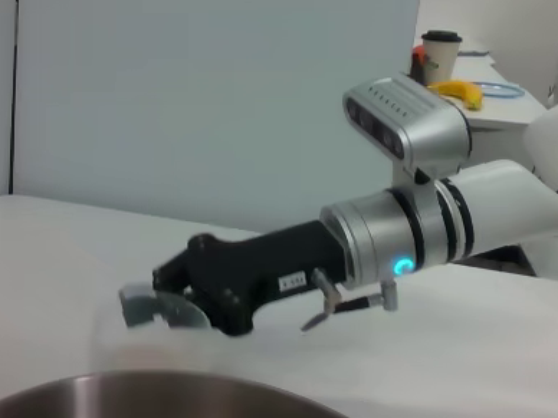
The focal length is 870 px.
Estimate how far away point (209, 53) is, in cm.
86.5
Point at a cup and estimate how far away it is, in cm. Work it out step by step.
Location: (440, 42)
Edge pixels: (441, 31), (444, 81)
Size in the image = √((444 - 441)² + (81 - 31)²) = 50 px
Actual size ≈ 11.5 cm
Depth = focal length × actual size / size in the image = 870 × 11.5 / 50 = 200.1 cm
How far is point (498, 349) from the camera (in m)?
0.68
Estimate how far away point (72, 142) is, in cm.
92.2
